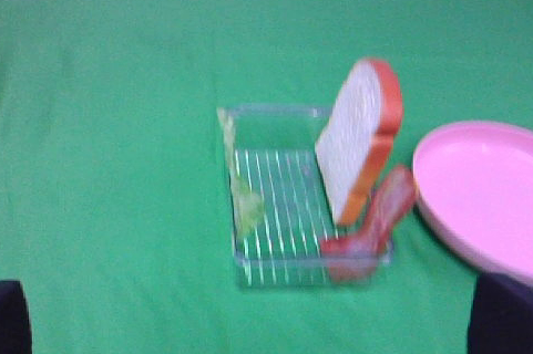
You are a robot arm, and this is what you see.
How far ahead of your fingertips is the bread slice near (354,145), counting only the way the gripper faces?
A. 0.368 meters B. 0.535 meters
A. 0.368 meters
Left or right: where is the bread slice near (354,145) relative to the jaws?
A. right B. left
A. right
